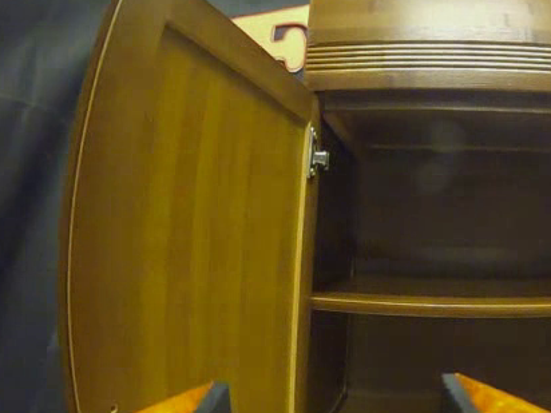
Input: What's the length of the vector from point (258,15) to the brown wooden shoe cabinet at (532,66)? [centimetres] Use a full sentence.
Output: Point (258,15) and the brown wooden shoe cabinet at (532,66) are 88 cm apart.
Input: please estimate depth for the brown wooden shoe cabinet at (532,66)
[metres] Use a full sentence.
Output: The camera is separated from the brown wooden shoe cabinet at (532,66) by 0.35 m.
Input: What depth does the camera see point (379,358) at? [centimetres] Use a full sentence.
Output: In camera coordinates, point (379,358) has a depth of 74 cm.
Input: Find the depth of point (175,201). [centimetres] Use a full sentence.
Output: From the lens, point (175,201) is about 23 cm away.
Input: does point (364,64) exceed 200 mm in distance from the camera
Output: Yes
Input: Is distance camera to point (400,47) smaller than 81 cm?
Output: Yes
